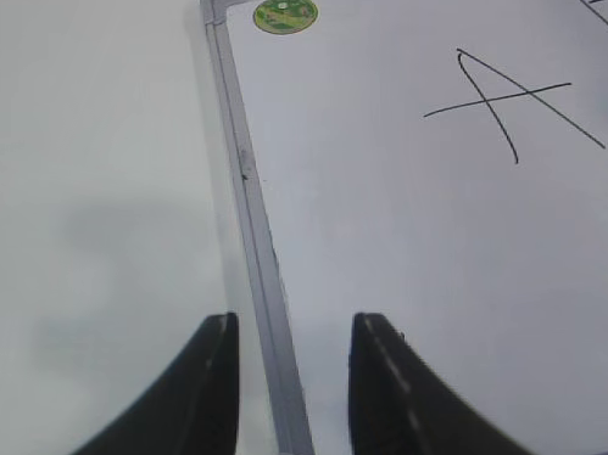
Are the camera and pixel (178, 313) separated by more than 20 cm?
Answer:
yes
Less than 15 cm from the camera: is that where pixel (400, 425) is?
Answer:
yes
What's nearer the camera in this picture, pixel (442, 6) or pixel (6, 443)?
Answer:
pixel (6, 443)
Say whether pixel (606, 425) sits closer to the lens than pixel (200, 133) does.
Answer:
yes
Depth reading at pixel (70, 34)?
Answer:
about 53.2 cm
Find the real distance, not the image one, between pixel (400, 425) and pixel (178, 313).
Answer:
about 30.4 cm
